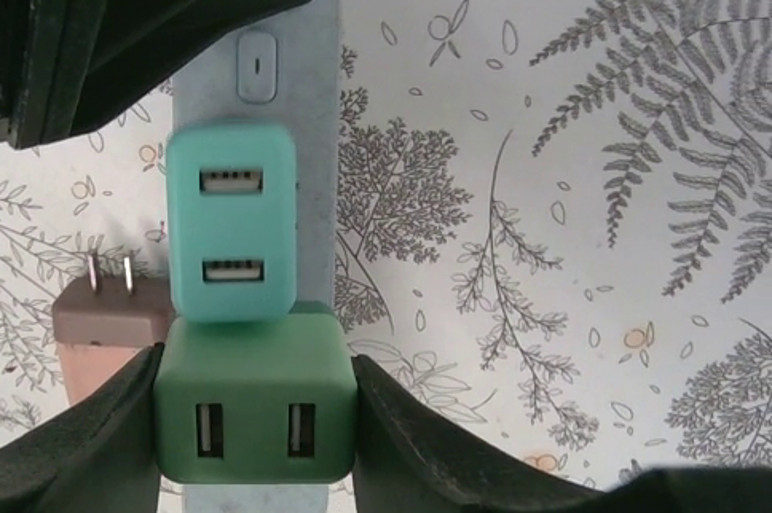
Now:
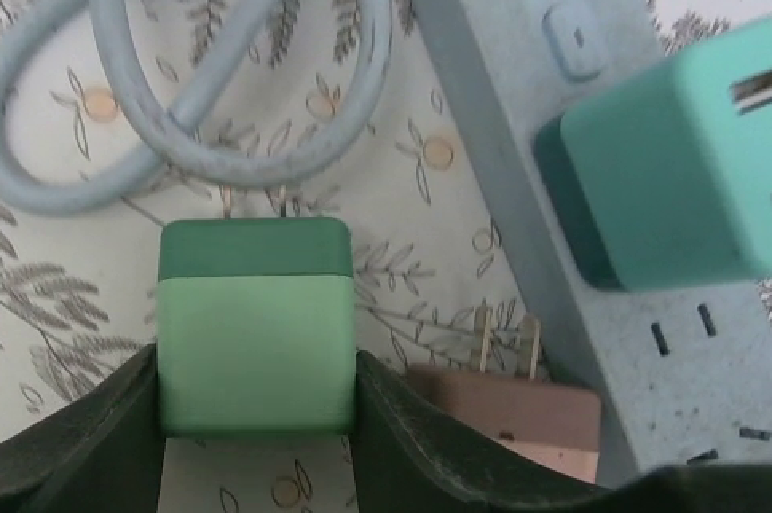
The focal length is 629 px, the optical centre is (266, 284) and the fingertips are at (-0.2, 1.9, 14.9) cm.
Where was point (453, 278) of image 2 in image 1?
[56, 212]
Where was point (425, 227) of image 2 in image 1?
[35, 174]
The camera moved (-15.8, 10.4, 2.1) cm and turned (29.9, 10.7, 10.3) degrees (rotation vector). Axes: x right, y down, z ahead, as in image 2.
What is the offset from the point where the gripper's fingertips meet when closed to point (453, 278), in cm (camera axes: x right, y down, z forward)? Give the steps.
Same point in image 1: (56, 212)
Lens distortion: small
With the camera's turn undone = (56, 212) rotated by (-29.9, -10.7, -10.3) degrees = (-96, 626)
Shift in x = -96 - 453 = -549 px
Pixels from centre = -96 - 266 = -362 px
Depth = (focal length × move right - pixels from centre × move ahead) / shift = (629 × (-15.8) - (-362) × 2.1) / (-549) = (-9938.2 - (-760.2)) / (-549) = -9178 / (-549) = 16.7 cm
Right of the camera = (x - centre x) × depth / focal length = (453 - 266) × 16.7 / 629 = 5.0 cm
Down from the camera = (y - centre y) × depth / focal length = (278 - 284) × 16.7 / 629 = -0.2 cm
From the fingertips = (right, down, depth) - fingertips = (5.0, -0.2, 16.7) - (-0.2, 1.9, 14.9) = (5.2, -2.1, 1.8) cm
Between the fingers? no
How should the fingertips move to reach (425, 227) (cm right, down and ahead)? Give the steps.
Same point in image 1: (35, 174)
Lens distortion: small
With the camera's turn undone = (35, 174) rotated by (-29.9, -10.7, -10.3) degrees = (-121, 583)
Shift in x = -121 - 425 = -546 px
Pixels from centre = -121 - 266 = -387 px
Depth = (focal length × move right - pixels from centre × move ahead) / shift = (629 × (-15.8) - (-387) × 2.1) / (-546) = (-9938.2 - (-812.7)) / (-546) = -9125.5 / (-546) = 16.7 cm
Right of the camera = (x - centre x) × depth / focal length = (425 - 266) × 16.7 / 629 = 4.2 cm
Down from the camera = (y - centre y) × depth / focal length = (227 - 284) × 16.7 / 629 = -1.5 cm
From the fingertips = (right, down, depth) - fingertips = (4.2, -1.5, 16.7) - (-0.2, 1.9, 14.9) = (4.4, -3.4, 1.8) cm
Between the fingers? no
